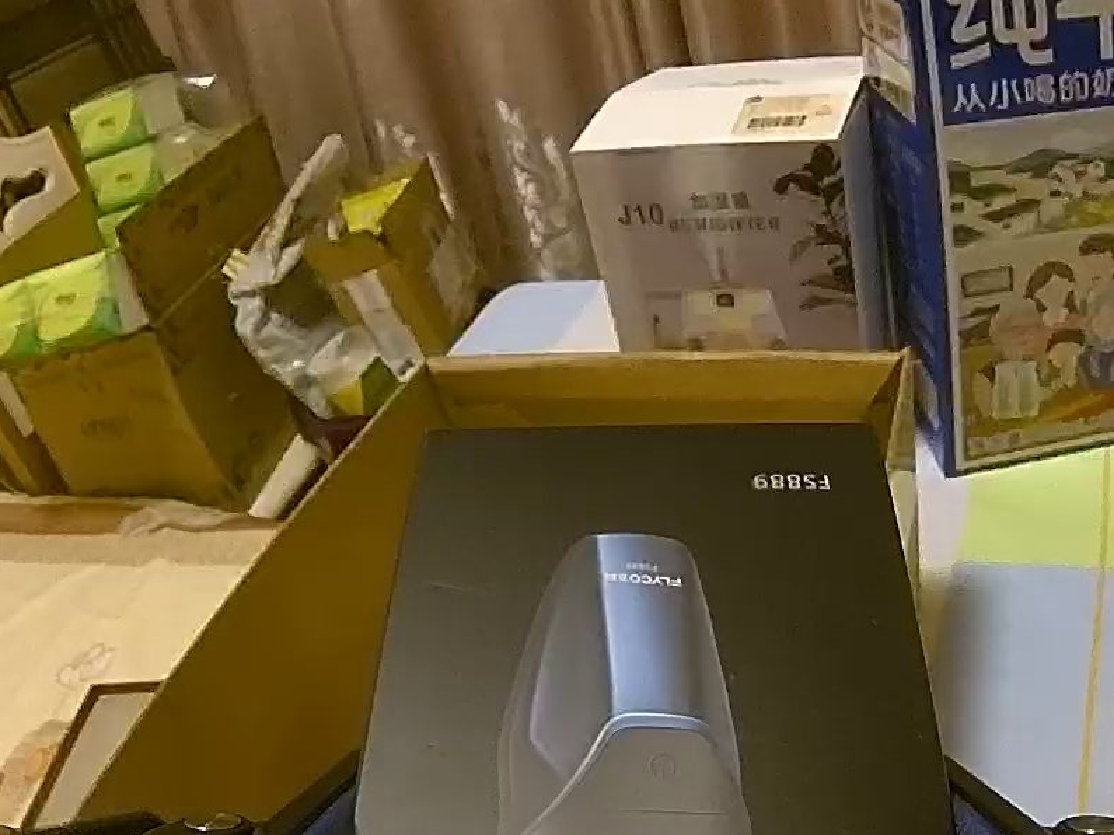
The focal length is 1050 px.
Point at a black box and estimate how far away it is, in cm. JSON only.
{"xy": [656, 788], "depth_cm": 11.6}
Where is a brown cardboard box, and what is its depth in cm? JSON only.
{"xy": [391, 257], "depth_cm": 110.2}
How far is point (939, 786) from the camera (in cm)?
11.6
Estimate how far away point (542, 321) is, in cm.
73.7
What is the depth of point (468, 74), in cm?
157.9
